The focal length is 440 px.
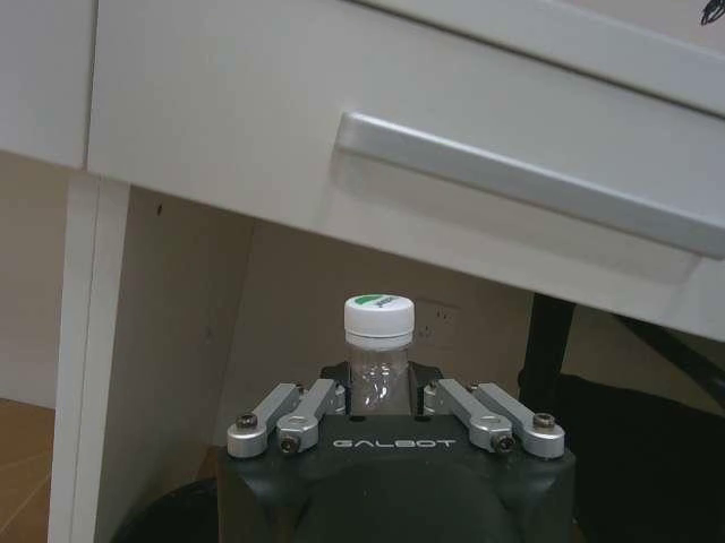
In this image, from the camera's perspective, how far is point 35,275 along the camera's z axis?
75.0 cm

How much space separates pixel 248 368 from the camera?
801 millimetres

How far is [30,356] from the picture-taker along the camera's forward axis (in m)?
0.804

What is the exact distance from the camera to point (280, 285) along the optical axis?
76.5 centimetres

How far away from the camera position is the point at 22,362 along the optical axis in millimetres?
808

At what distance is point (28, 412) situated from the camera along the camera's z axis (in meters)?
0.805

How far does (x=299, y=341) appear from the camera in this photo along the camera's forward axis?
2.619ft
